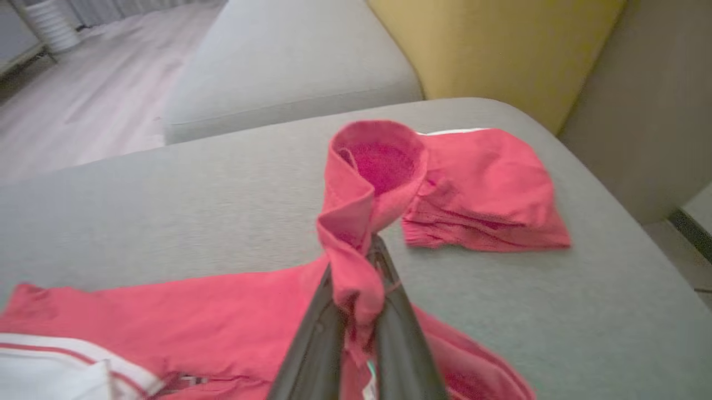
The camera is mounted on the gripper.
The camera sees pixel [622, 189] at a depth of 21.5 in.
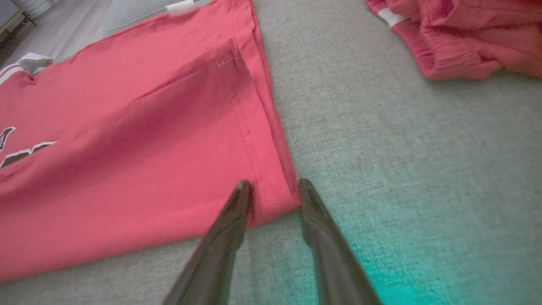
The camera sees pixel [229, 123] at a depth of 4.9 in.
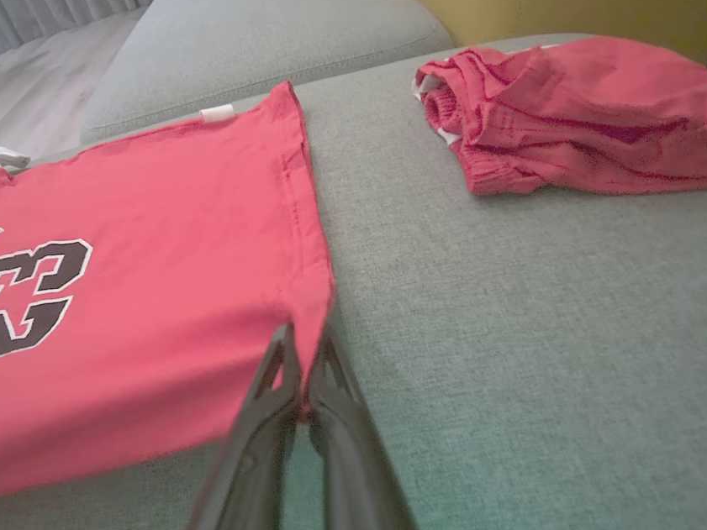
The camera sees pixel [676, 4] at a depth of 20.9 in.
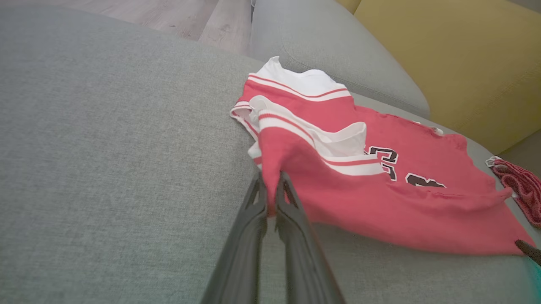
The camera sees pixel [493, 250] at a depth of 8.9 in.
